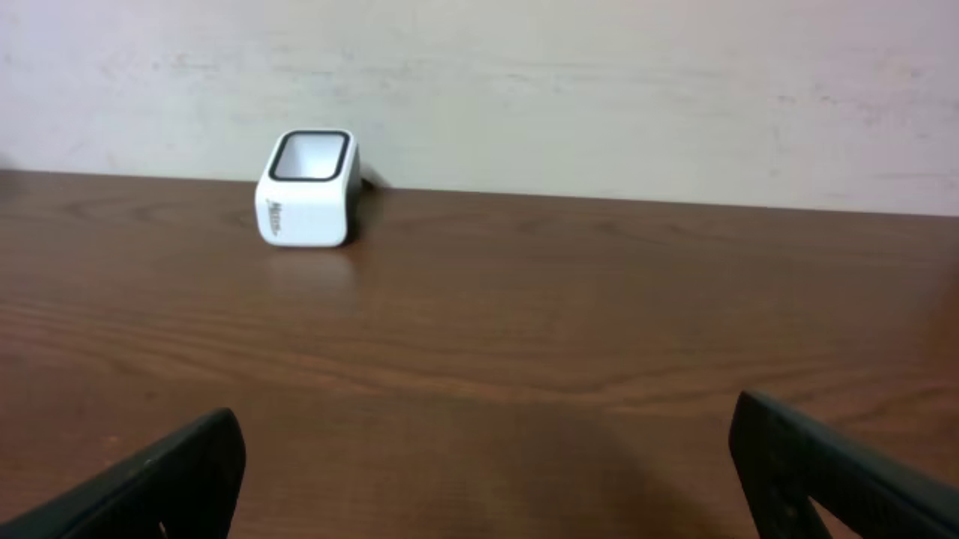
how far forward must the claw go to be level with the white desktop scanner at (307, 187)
Around 38.0 cm.
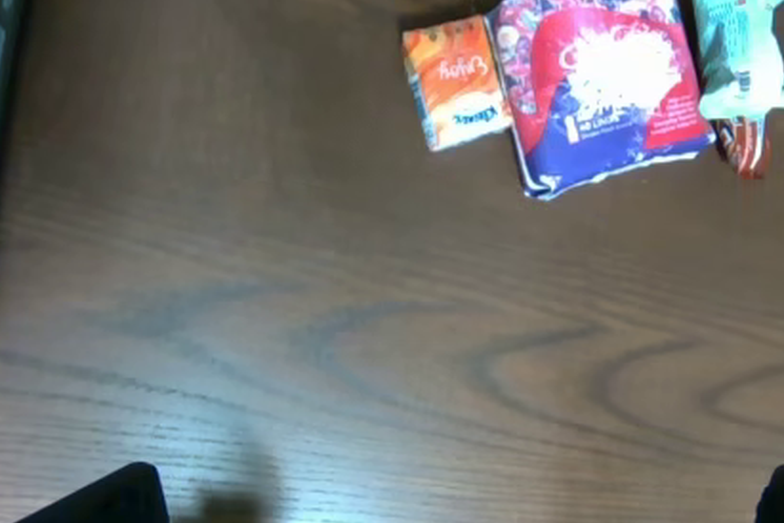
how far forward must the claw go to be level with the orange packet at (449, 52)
Around 33.7 cm.
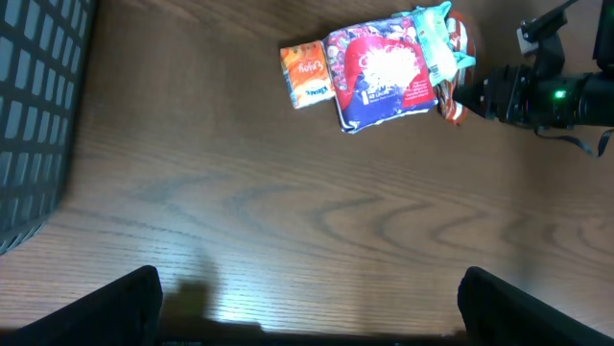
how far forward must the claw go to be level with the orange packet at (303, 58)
Around 33.8 cm.
